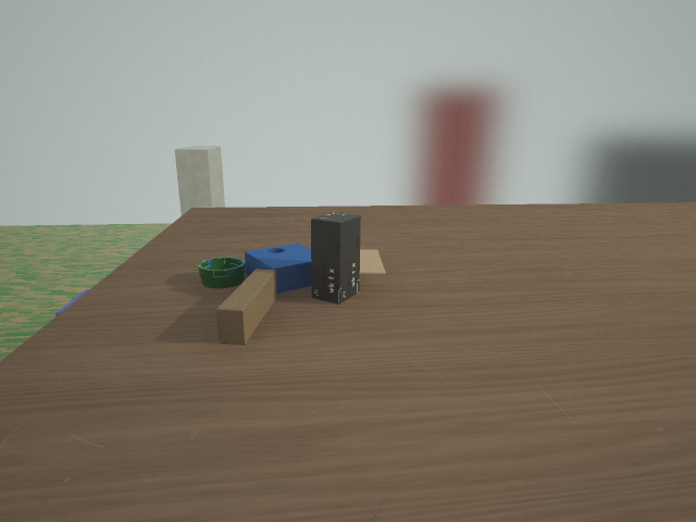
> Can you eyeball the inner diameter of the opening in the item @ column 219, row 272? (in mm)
46 mm
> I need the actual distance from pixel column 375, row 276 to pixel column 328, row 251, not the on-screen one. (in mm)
83 mm
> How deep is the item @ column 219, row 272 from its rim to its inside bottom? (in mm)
19 mm
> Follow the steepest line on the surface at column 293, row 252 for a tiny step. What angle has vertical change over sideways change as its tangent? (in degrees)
0°
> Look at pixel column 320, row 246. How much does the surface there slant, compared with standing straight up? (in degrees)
0°
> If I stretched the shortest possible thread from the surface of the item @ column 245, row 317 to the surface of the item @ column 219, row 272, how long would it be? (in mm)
41 mm
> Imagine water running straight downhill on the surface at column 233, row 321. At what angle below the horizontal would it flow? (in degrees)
90°
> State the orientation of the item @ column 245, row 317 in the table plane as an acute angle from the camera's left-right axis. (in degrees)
85°
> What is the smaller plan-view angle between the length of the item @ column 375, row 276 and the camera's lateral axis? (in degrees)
89°
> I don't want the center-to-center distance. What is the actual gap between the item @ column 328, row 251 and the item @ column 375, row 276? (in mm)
15 mm
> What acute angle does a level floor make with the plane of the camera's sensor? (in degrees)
73°
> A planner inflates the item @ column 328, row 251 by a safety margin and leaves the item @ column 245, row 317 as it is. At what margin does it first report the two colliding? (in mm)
36 mm
